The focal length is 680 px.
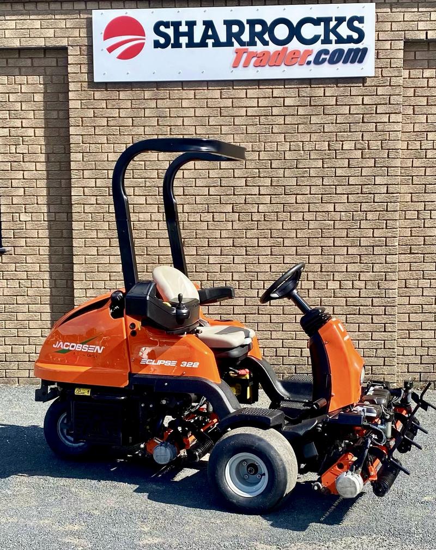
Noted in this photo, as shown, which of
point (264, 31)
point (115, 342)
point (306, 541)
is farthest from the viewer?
point (264, 31)

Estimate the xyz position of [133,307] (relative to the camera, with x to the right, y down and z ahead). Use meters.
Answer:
(-0.56, 0.22, 4.53)

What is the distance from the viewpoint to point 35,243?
7.32m

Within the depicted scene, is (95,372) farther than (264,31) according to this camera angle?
No

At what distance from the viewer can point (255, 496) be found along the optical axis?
4.28 metres

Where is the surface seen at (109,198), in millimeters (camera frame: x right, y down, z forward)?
(-1128, -793, 7129)

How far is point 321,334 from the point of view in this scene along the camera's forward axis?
4680mm

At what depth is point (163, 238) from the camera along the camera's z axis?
7.14 meters

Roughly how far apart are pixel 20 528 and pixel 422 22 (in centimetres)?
585

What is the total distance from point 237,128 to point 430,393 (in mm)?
3370

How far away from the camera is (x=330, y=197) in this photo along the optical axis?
6992mm

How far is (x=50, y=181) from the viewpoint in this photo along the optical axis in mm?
7297

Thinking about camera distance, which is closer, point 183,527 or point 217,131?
point 183,527

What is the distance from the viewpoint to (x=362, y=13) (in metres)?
6.77

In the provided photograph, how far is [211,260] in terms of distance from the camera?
7145 mm

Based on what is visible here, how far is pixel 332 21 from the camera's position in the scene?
6.80 meters

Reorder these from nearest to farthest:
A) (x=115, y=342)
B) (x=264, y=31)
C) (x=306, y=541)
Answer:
(x=306, y=541) → (x=115, y=342) → (x=264, y=31)

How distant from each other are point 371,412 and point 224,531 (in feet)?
3.82

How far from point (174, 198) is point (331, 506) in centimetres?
258

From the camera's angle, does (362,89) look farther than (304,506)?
Yes

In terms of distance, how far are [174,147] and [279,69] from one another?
280cm

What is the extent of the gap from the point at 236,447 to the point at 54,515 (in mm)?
1228

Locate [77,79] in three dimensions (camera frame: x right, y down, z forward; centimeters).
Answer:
(-145, -200, 701)
